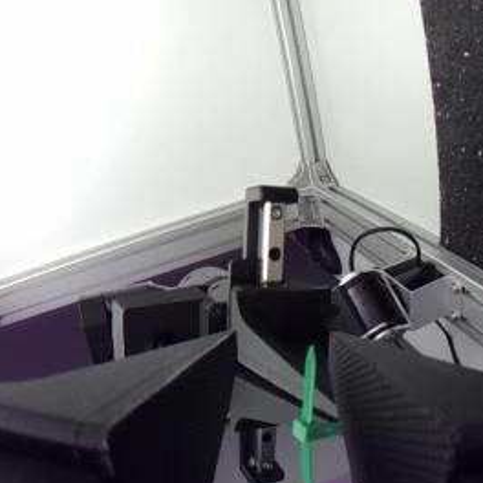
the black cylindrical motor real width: 5 centimetres
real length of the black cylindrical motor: 8 centimetres
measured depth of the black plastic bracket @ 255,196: 20 centimetres
